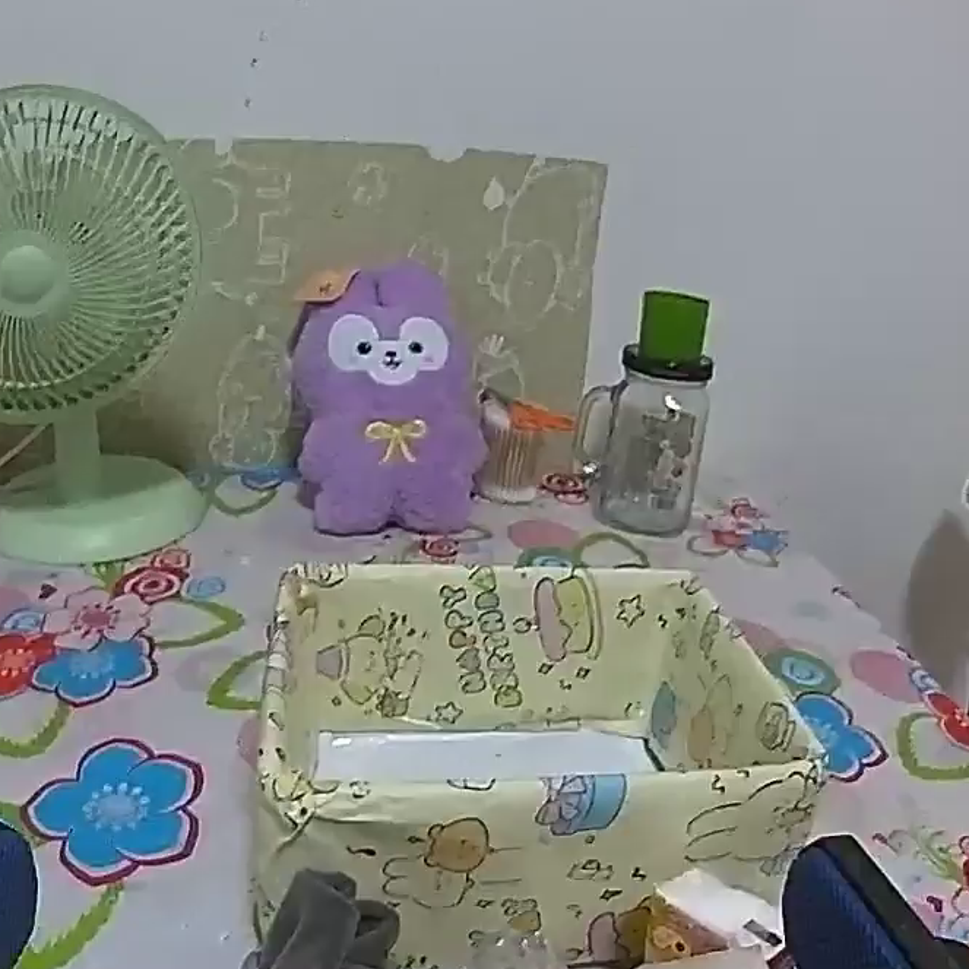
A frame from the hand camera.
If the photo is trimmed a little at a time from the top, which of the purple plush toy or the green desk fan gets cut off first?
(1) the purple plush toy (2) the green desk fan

2

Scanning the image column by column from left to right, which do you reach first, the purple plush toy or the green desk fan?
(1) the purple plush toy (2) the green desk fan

2

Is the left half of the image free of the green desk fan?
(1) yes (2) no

2

